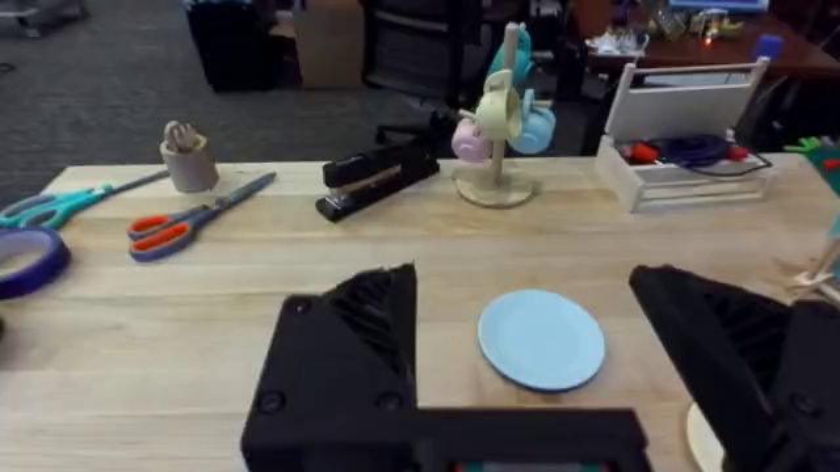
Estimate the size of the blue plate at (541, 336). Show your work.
Actual size ≈ 11.3 cm
Edges: (479, 319), (601, 360)
Size in pixels = √((601 − 479)² + (360 − 319)²) = 129 px
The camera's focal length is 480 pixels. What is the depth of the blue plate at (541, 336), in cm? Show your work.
Depth = focal length × actual size / size in pixels = 480 × 11.3 / 129 = 42.0 cm
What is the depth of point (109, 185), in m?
0.648
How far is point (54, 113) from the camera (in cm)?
283.9
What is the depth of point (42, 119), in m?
2.776
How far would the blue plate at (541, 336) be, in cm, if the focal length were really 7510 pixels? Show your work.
Depth = focal length × actual size / size in pixels = 7510 × 11.3 / 129 = 657.9 cm
